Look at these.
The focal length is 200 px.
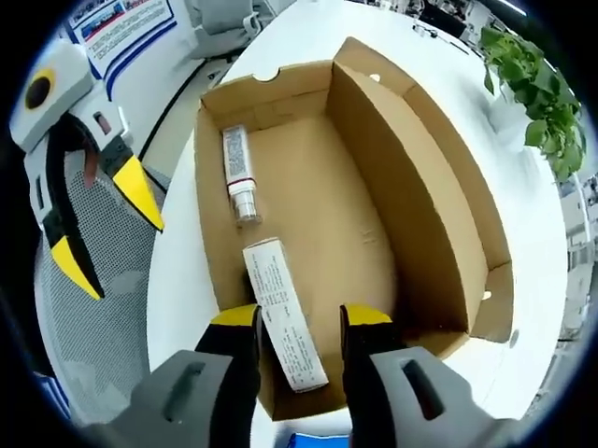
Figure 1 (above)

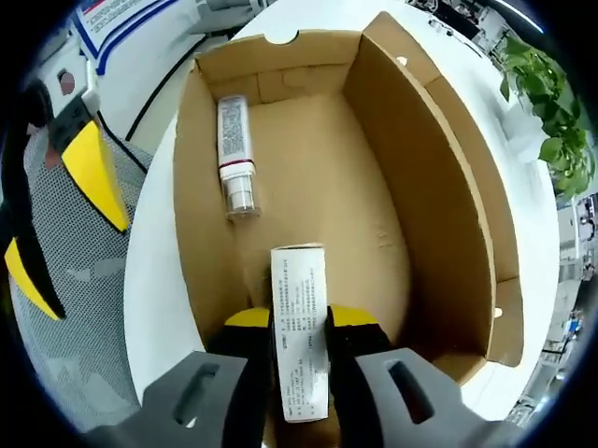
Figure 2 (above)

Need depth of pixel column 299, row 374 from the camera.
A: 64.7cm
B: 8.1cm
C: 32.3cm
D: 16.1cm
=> B
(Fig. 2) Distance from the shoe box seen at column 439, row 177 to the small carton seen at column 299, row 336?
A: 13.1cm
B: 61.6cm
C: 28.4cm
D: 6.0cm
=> A
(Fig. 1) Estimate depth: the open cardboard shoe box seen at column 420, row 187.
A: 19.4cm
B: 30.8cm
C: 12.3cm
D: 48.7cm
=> C
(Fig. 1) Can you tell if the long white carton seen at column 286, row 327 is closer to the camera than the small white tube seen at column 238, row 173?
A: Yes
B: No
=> A
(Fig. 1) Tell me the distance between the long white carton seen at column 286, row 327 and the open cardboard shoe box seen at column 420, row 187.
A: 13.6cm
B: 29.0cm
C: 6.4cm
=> A
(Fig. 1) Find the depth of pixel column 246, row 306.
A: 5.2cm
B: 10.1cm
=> B
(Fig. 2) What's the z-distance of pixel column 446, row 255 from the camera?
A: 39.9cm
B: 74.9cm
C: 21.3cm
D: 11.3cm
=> D
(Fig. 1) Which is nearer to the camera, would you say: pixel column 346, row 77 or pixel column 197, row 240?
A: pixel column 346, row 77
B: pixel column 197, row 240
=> A
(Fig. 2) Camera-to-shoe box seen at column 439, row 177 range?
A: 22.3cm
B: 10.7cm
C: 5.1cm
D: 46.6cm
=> B
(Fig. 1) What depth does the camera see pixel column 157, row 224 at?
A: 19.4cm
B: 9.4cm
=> B
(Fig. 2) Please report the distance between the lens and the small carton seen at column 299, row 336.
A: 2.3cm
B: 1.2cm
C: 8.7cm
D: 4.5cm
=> C
